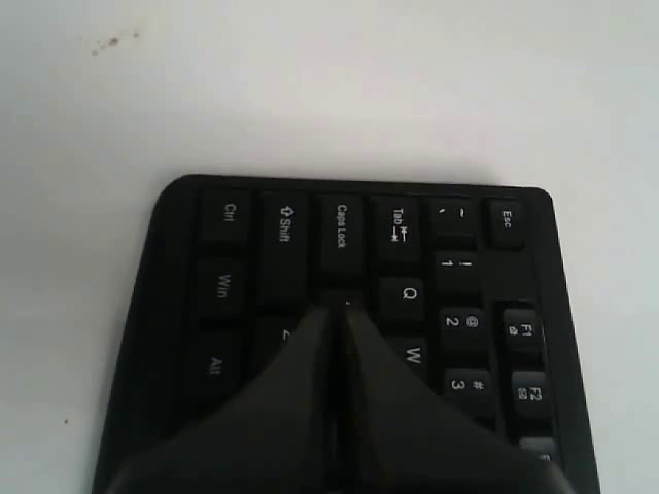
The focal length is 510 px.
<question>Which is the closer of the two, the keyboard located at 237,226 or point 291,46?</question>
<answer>The keyboard located at 237,226</answer>
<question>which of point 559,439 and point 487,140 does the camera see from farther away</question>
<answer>Point 487,140</answer>
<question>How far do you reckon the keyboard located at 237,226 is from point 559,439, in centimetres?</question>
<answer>About 11.7 cm</answer>
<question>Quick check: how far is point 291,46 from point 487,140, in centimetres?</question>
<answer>About 9.1 cm</answer>
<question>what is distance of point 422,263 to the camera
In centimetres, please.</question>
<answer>About 16.6 cm</answer>
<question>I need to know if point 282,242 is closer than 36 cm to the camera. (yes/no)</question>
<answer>Yes</answer>
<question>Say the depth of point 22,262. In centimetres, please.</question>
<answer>About 17.2 cm</answer>
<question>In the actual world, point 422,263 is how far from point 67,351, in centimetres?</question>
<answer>About 11.8 cm</answer>
